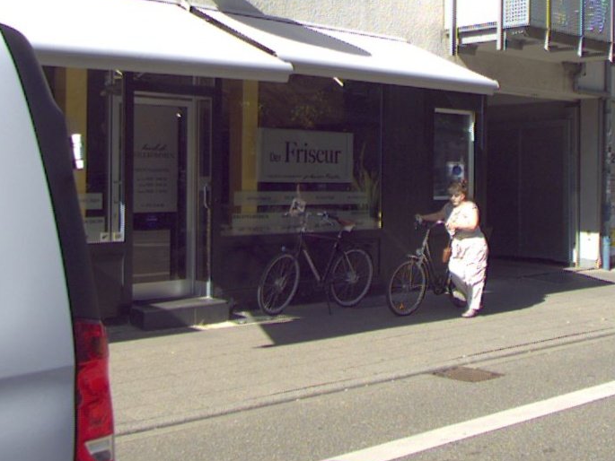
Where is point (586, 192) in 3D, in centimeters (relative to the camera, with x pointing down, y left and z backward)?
(-63, -470, -1524)

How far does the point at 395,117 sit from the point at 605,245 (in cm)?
554

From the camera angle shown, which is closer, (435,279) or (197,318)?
(197,318)

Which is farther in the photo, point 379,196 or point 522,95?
point 522,95

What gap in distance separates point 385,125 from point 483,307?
8.13 feet

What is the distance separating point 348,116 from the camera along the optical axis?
11136 mm

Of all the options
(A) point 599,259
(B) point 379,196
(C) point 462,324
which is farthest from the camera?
(A) point 599,259

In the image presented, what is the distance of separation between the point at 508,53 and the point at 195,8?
18.8ft

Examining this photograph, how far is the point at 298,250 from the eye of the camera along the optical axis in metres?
9.79

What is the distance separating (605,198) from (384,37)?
6.15 m

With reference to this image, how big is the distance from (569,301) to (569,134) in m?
4.73

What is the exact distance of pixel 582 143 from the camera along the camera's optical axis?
15.2 meters

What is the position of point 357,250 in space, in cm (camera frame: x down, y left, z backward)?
(22, -59, -1046)

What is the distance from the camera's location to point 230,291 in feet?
31.7

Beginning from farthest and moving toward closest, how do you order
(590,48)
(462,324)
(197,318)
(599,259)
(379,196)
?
(599,259), (590,48), (379,196), (462,324), (197,318)

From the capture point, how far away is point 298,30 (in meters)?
9.31

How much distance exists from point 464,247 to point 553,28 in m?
3.36

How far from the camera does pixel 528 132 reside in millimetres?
15962

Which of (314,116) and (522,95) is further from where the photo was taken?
(522,95)

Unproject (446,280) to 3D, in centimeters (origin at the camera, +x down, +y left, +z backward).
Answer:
(55, -162, -1051)

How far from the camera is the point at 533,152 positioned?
626 inches

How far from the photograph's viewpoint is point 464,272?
10.3 meters

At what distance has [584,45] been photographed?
12.5m
